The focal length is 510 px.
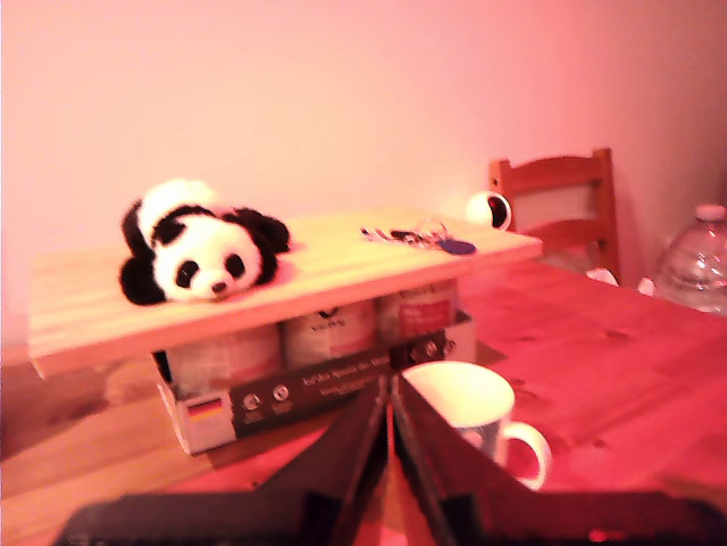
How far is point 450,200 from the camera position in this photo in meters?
0.99

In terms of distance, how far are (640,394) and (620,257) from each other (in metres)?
0.95

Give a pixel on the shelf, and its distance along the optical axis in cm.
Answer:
[342, 267], 46.9 cm

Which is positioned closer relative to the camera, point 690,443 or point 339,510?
point 339,510

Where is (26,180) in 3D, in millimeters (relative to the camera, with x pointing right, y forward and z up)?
(-422, 624, 125)

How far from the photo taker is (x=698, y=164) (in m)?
1.47

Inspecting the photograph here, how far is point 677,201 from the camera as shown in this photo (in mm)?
1446

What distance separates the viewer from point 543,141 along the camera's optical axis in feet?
3.61

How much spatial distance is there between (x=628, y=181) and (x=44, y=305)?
1.29 metres

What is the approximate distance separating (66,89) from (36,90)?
31 mm

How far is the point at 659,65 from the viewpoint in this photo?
1247 millimetres

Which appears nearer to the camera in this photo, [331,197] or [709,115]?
[331,197]

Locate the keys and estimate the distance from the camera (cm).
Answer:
(426, 238), 55.0 cm

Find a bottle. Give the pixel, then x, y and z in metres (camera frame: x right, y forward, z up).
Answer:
[695, 262], at (0.589, 0.953, 0.039)

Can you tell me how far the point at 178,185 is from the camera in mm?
457

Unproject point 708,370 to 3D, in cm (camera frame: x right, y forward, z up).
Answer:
(35.4, 55.1, -9.3)

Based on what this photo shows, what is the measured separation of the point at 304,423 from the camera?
1.575 feet

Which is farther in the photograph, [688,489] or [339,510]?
[688,489]

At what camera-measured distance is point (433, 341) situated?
53.9 cm

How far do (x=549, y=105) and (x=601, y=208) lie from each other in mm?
347
